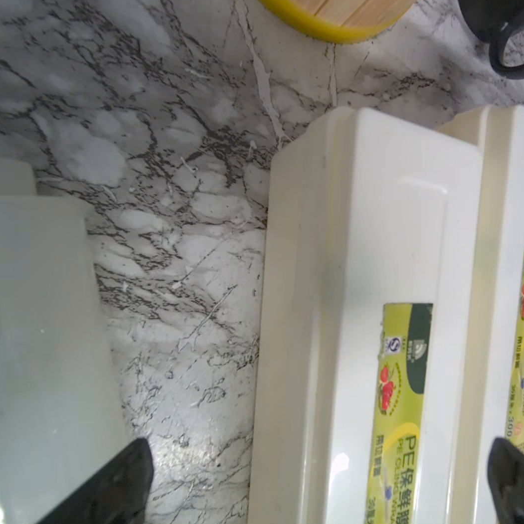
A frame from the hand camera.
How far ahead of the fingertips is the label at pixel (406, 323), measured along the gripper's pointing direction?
The fingertips would draw even with the label at pixel (406, 323) after a forward move of 5.3 cm.
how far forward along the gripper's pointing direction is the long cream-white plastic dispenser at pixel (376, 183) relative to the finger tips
The fingertips would draw even with the long cream-white plastic dispenser at pixel (376, 183) after a forward move of 6.5 cm.
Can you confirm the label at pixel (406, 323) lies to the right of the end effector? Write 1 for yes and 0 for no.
1
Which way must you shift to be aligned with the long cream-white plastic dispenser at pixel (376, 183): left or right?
In the photo, the long cream-white plastic dispenser at pixel (376, 183) is found to the right of the gripper.
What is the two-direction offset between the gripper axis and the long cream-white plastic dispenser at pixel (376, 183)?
In the gripper's frame, pointing the fingers straight at the long cream-white plastic dispenser at pixel (376, 183) calls for a shift of 2.5 cm to the right and 5.7 cm up.
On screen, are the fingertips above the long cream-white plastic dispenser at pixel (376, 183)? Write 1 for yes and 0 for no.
0.
